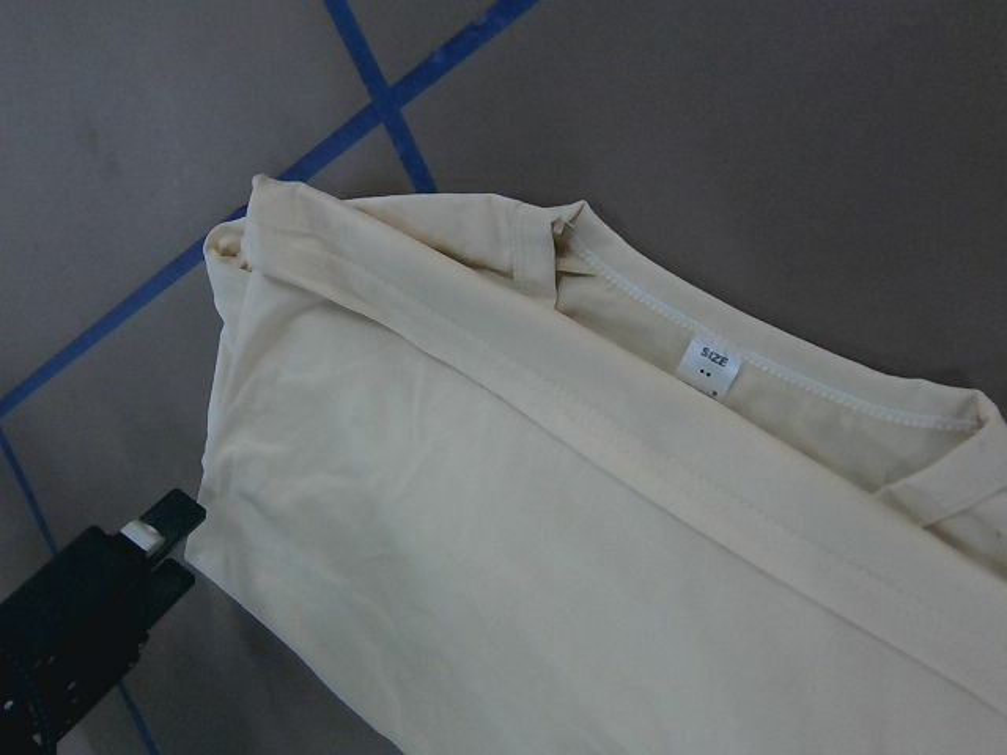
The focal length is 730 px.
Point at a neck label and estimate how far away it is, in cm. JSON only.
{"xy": [707, 364], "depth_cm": 27.3}
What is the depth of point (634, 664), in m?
0.306
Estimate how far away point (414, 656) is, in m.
0.370
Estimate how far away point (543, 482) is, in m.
0.315
